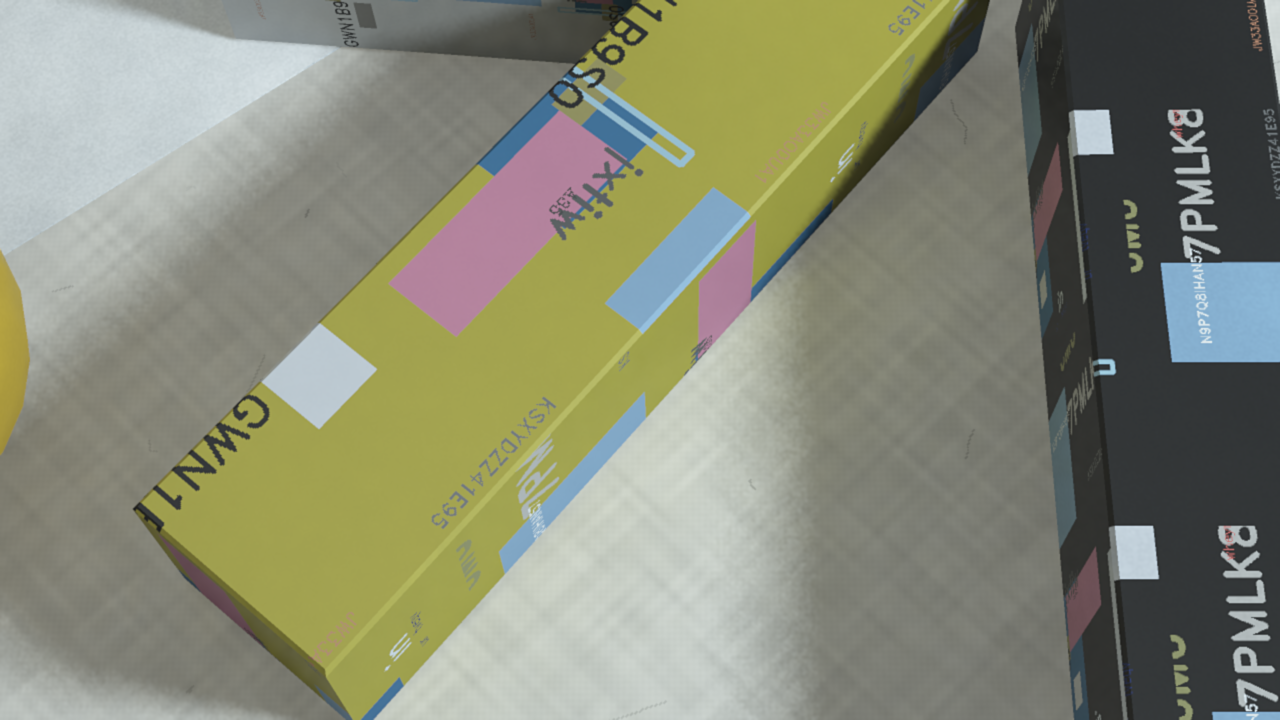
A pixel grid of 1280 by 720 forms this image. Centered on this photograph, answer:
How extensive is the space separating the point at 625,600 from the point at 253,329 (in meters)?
0.09

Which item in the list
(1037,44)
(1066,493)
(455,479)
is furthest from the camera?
(1037,44)

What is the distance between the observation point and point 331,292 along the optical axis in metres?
0.39

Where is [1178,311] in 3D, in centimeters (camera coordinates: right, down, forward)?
(9.1, -0.8, 33.3)

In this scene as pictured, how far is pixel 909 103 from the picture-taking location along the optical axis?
387mm

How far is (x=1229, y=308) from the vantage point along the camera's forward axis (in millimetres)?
333

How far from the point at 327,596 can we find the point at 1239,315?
0.525 feet

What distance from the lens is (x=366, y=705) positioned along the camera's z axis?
34.1 centimetres

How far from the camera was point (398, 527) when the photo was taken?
0.32m

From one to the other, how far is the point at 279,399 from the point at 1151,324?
149 mm

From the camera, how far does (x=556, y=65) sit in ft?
1.33

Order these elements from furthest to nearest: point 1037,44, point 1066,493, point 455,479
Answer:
point 1037,44
point 1066,493
point 455,479

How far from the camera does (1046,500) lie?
0.36 metres

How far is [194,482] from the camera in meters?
0.33

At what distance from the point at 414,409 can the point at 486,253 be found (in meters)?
0.03

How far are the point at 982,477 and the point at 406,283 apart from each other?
11.4 cm

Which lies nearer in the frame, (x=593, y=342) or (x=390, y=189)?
(x=593, y=342)

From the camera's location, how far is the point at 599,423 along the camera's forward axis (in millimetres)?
350

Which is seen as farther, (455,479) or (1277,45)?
(1277,45)

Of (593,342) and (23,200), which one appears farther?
(23,200)

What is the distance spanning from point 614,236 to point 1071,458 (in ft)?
0.30

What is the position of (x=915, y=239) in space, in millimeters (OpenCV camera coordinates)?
(55, -24, 388)

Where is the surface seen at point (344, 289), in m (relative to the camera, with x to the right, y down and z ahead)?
(-0.058, -0.014, 0.386)
